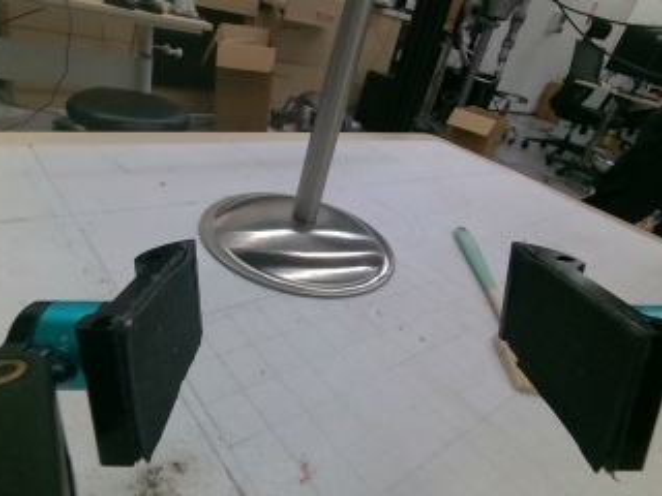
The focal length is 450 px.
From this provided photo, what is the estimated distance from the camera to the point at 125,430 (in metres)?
0.07

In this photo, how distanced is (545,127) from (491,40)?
94.1 cm

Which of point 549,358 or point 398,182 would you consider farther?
point 398,182

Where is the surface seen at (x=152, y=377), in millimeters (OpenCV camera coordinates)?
(-30, 22, 74)

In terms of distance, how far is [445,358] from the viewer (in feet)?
0.86

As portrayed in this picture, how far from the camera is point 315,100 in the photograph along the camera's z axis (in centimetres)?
263.0

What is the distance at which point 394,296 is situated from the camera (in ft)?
1.01

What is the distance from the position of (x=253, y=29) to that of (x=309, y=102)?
0.50m

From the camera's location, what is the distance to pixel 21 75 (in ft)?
5.26

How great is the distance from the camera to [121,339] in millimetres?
65

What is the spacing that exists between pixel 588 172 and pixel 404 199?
3526 millimetres

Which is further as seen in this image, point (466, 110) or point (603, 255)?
point (466, 110)

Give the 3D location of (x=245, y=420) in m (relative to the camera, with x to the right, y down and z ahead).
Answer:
(-0.037, 0.075, 0.192)

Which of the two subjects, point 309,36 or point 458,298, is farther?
point 309,36

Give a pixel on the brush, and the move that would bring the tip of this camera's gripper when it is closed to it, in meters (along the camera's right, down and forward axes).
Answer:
(483,280), offset (0.113, 0.017, 0.239)

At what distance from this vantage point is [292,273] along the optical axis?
290 mm

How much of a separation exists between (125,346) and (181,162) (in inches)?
14.96

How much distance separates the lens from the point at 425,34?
2.40 meters
